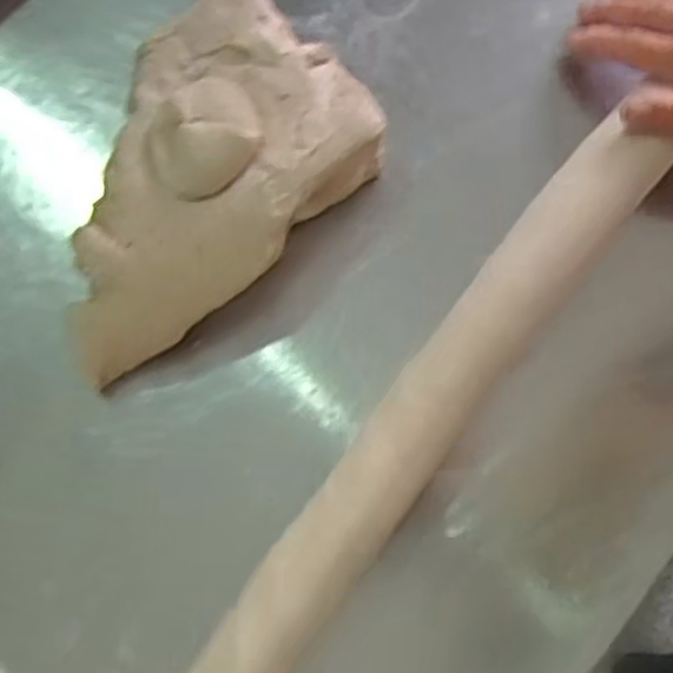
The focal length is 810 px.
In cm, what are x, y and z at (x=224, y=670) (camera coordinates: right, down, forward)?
(-5.8, 17.2, 42.4)

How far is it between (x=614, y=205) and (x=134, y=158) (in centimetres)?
28.0

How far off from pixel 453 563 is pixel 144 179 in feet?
1.11

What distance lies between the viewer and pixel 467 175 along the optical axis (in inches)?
20.88

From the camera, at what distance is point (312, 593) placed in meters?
0.44

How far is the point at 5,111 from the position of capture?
52.9cm

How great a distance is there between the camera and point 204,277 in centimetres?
45.6

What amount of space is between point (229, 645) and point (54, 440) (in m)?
0.16

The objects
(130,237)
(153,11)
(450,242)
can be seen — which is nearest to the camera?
(130,237)

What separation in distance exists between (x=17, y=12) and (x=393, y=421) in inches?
14.84

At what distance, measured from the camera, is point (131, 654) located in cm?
46.0

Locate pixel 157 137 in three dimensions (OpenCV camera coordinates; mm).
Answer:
(-103, -114, 462)

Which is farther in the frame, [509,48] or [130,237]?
[509,48]

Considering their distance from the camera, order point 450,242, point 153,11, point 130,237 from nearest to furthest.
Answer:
1. point 130,237
2. point 450,242
3. point 153,11

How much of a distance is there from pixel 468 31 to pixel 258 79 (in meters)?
0.17

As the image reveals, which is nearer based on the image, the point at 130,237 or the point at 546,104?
the point at 130,237

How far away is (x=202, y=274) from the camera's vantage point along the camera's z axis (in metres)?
0.46

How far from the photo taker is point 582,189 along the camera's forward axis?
18.75 inches

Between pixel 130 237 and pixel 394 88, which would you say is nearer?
pixel 130 237

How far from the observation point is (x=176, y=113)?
46.2 cm

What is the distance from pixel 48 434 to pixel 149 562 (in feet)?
0.32

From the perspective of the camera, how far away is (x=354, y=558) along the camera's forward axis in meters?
0.44

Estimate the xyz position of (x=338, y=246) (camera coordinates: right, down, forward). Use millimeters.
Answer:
(2, -57, 511)
